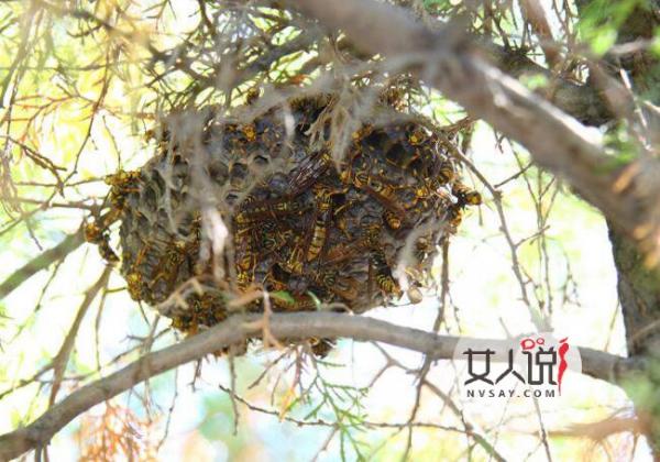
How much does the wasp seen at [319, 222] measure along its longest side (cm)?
About 1.9 cm.
